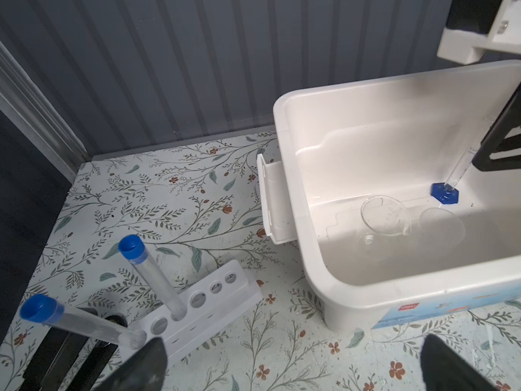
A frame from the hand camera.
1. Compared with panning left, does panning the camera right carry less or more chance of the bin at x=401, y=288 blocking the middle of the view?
More
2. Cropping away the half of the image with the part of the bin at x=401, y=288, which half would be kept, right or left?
Left
